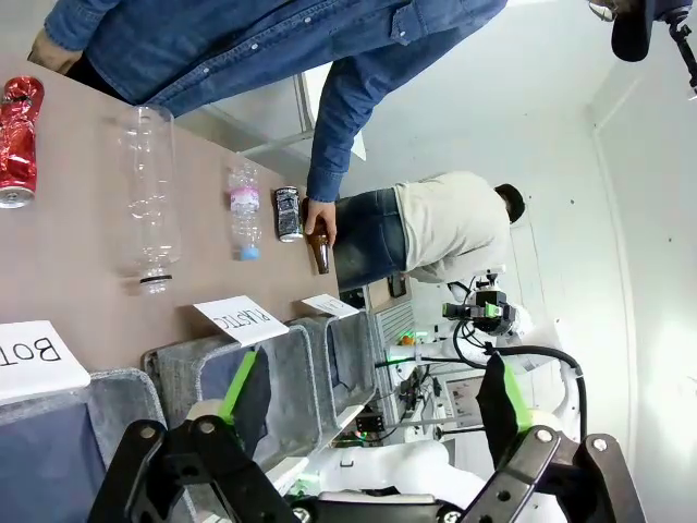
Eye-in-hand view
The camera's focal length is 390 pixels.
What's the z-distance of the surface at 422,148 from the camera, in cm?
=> approx. 295.2 cm
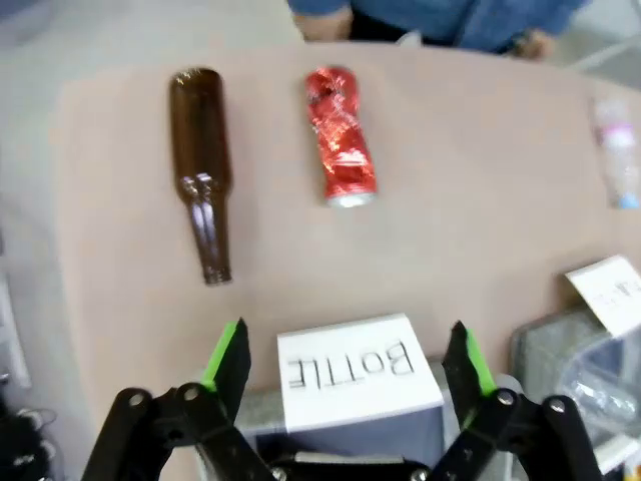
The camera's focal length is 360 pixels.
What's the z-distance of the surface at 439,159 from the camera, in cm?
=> approx. 31.9 cm
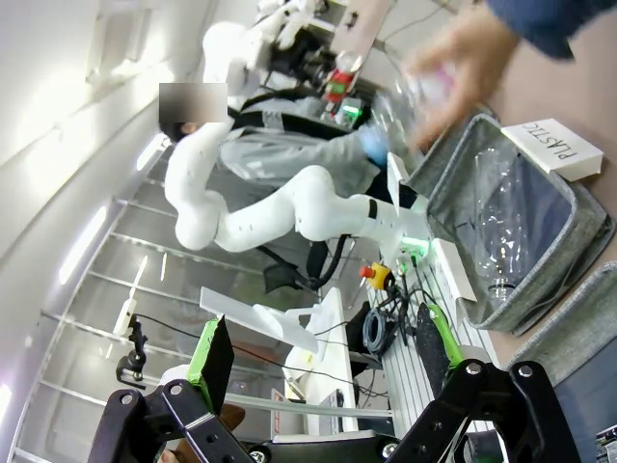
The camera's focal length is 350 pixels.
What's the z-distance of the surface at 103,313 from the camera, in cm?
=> approx. 260.1 cm
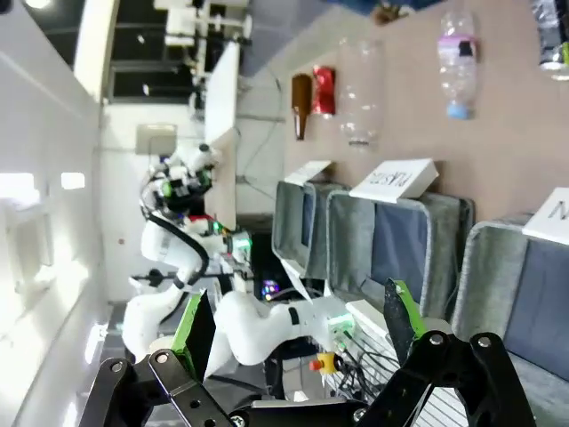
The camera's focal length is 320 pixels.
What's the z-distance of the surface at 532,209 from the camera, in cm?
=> approx. 33.6 cm
